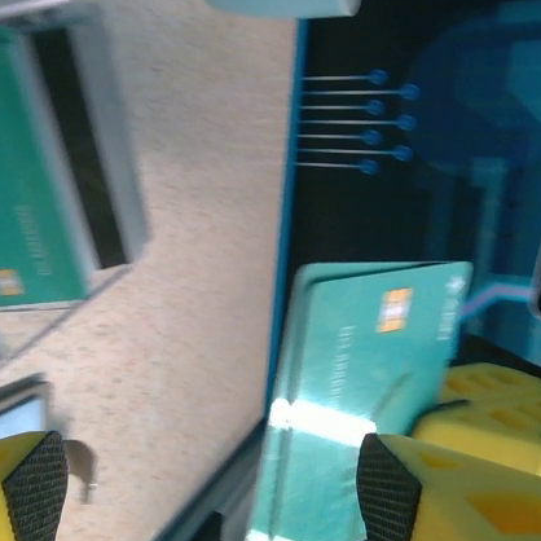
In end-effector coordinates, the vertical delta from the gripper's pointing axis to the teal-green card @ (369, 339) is 0.4 cm up.
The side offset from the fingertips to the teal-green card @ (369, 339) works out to 3.7 cm to the right.
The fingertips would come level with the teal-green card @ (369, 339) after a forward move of 3.3 cm.
